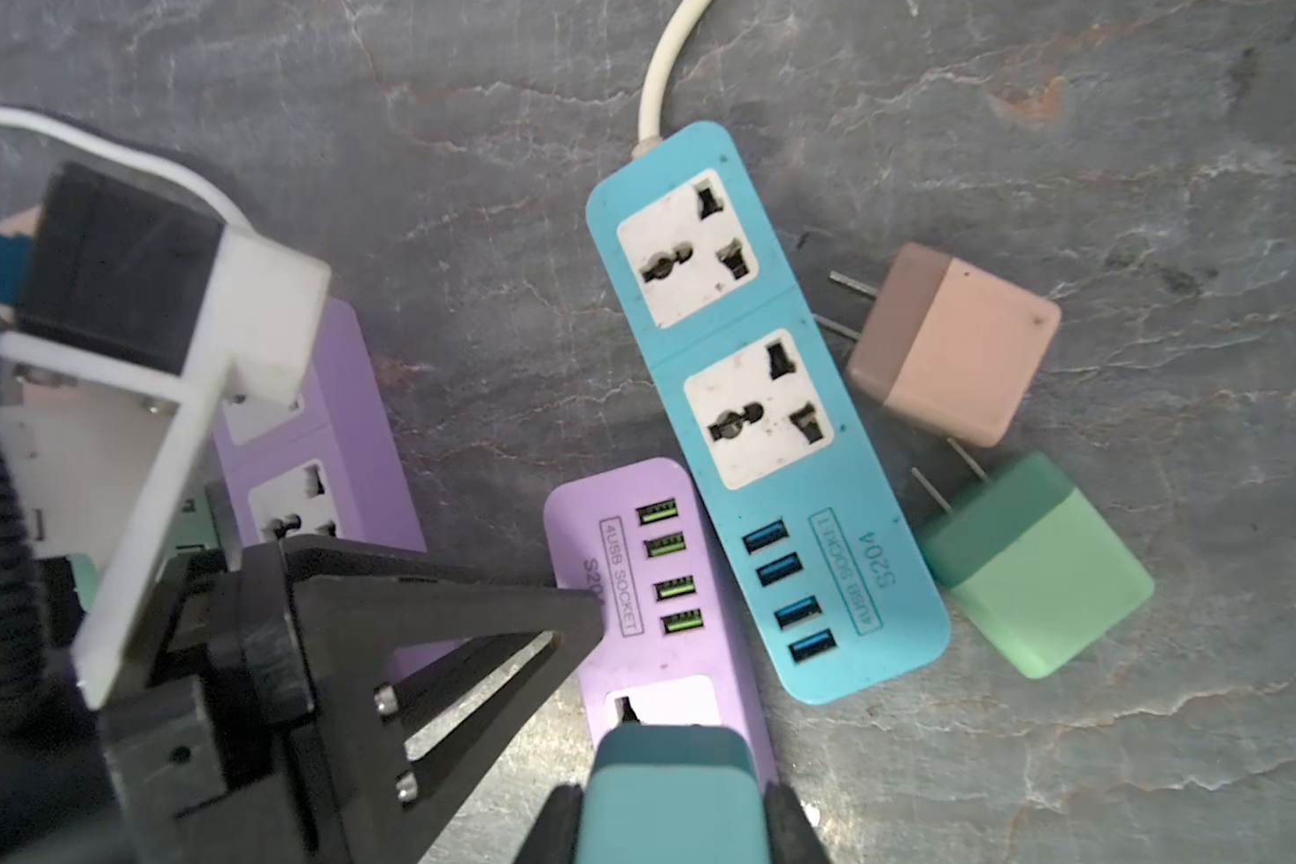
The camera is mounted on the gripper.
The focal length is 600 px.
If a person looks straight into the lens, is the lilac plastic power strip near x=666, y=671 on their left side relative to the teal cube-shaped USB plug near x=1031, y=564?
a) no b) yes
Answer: a)
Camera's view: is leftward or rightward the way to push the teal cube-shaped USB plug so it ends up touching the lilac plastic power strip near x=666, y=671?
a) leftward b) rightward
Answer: a)
